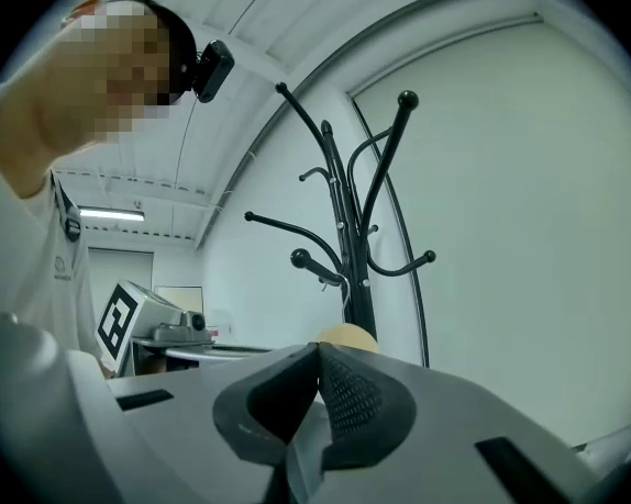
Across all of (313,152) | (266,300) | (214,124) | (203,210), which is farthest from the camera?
(203,210)

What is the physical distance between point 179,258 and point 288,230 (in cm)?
357.9

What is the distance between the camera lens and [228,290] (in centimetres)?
160.8

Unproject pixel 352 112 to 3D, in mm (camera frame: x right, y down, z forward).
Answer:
(193, -746, 734)

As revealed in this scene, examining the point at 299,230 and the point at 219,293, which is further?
the point at 219,293

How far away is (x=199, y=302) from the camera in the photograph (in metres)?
2.710

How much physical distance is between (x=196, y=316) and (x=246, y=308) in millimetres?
1231

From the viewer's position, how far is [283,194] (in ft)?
3.224

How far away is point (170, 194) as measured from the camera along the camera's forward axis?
67.39 inches

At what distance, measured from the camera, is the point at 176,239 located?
109.72 inches

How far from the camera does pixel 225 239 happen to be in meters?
1.805

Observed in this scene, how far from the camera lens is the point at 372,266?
0.266 m

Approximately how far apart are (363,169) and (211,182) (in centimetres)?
205.1

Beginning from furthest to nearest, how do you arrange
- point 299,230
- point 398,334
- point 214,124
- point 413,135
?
point 214,124, point 413,135, point 398,334, point 299,230

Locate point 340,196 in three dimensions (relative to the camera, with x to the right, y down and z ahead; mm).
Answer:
(44, -101, 290)

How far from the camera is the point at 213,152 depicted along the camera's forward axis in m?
1.438

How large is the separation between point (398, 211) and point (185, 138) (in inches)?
75.03

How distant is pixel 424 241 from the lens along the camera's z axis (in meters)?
0.546

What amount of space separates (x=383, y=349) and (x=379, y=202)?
1.607ft

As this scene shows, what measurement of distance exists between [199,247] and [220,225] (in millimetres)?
1495

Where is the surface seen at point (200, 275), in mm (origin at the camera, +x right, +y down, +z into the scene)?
(-2301, 441, 2927)

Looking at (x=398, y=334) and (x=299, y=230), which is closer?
(x=299, y=230)
